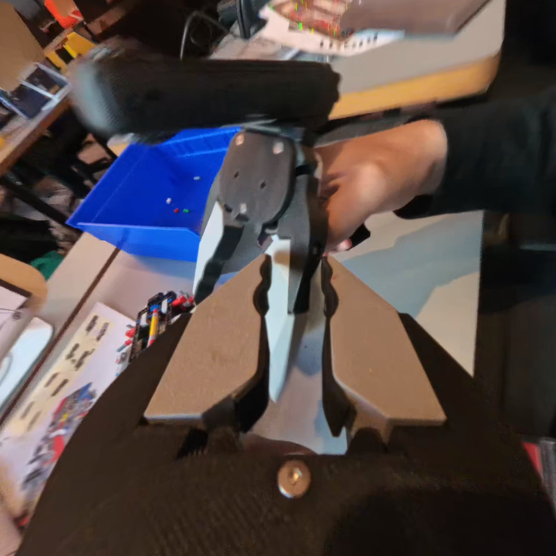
The range from the camera to the surface at (406, 222) is 31 centimetres.
Comparing how far the surface at (166, 438) and the surface at (58, 118) are from the camera, the farther is the surface at (58, 118).
The segment joining the surface at (499, 433) and the surface at (166, 438) has a length of 7 centimetres.
Of the surface at (90, 307) and the surface at (499, 433), the more distant from the viewpoint is the surface at (90, 307).
